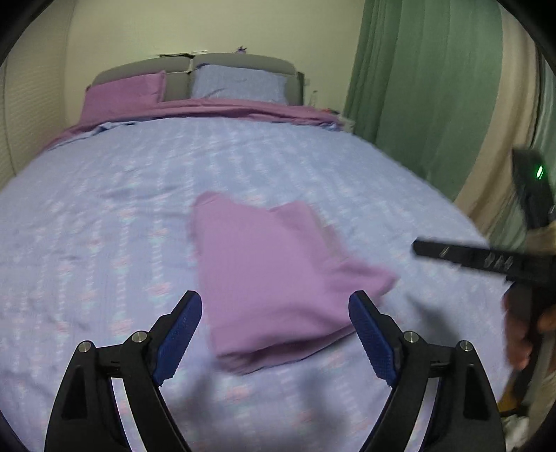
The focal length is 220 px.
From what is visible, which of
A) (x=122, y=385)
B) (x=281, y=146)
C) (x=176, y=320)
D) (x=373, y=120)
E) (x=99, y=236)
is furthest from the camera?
(x=373, y=120)

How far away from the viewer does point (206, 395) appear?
0.133 metres

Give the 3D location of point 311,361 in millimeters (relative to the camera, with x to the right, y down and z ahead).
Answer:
(33, 128, 174)

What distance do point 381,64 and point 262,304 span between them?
2041 millimetres

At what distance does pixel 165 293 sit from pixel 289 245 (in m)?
0.143

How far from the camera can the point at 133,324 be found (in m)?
0.164

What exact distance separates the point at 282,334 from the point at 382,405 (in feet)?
0.453

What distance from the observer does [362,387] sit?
5.94 inches

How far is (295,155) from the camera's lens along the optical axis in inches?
20.27

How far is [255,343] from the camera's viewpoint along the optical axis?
0.145m

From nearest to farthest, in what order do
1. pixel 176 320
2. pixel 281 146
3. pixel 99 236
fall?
pixel 176 320 < pixel 99 236 < pixel 281 146

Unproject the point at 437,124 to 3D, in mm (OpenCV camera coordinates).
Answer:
(1052, -680, 1019)

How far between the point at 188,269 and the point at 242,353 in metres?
0.124

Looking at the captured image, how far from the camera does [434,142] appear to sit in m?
1.084

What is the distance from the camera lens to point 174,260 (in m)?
0.236

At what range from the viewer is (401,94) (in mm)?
1244

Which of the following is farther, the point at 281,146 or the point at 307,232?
the point at 281,146

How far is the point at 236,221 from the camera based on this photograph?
243 millimetres

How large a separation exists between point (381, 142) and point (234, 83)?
4.114 ft

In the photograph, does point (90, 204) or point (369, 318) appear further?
point (90, 204)

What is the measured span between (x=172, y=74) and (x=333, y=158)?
1.484 meters

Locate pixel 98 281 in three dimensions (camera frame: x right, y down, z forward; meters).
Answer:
(-0.212, 0.062, 0.183)

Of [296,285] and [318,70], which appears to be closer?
[296,285]
